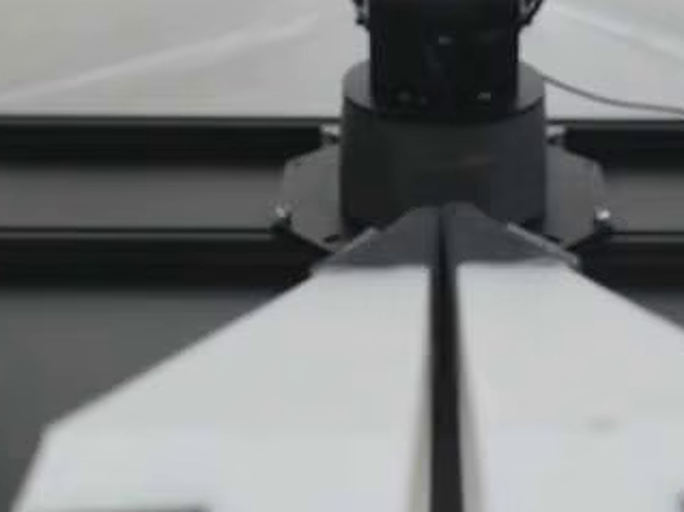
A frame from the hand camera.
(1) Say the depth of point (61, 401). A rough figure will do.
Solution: 0.70 m
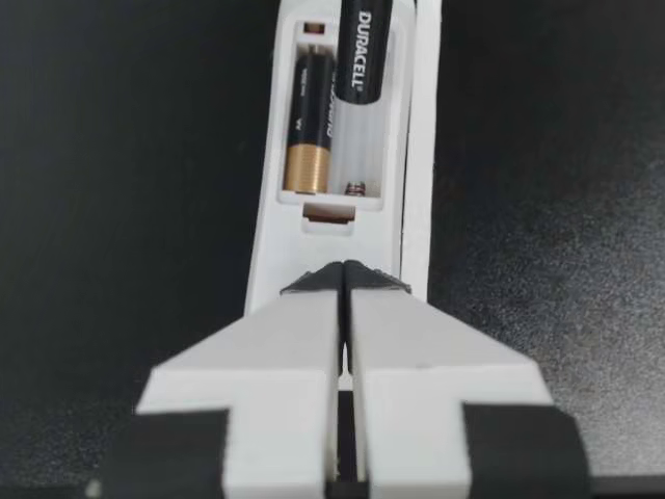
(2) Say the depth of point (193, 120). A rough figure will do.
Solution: 0.24 m
